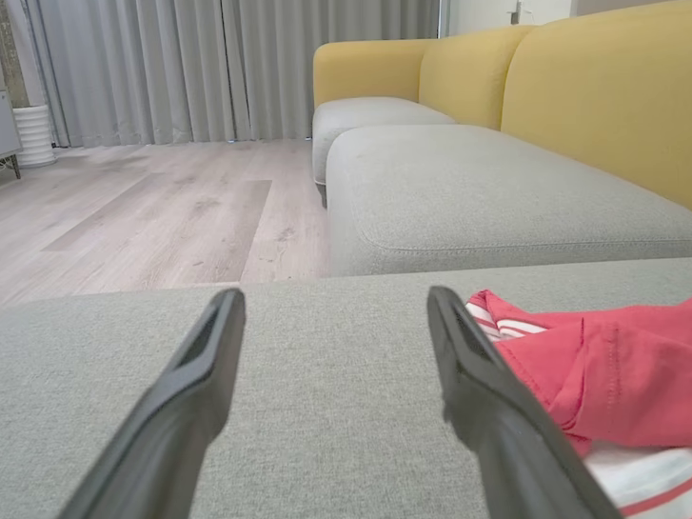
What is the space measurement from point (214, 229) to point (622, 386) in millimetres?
1587

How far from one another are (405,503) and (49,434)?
20.2 cm

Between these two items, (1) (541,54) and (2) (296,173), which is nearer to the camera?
(1) (541,54)

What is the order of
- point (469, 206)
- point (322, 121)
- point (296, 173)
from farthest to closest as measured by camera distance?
point (296, 173) > point (322, 121) > point (469, 206)

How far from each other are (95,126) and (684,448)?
3953 mm

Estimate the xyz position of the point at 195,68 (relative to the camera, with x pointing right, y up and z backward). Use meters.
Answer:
(-1.092, 1.389, -3.339)

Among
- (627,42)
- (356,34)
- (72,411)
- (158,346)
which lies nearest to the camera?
(72,411)

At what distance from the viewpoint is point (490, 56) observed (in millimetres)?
1650

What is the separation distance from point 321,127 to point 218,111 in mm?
1839

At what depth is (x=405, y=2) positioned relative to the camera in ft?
10.785

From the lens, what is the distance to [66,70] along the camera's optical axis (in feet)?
10.708

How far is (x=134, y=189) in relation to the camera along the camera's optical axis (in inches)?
87.43

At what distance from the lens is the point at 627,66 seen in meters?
0.946

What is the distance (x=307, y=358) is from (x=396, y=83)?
2.588 meters

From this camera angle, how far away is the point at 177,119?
3458mm

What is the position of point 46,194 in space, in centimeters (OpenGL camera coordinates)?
(-145.1, 31.4, -218.7)

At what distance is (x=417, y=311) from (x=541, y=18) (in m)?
1.966

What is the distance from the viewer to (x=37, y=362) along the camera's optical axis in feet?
1.072

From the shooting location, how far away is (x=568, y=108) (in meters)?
1.171

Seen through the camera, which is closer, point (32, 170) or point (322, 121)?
point (322, 121)

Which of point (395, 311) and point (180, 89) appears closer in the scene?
point (395, 311)

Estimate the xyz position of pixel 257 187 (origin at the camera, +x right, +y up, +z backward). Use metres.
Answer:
(-0.423, 0.344, -2.209)

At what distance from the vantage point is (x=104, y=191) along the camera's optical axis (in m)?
2.198
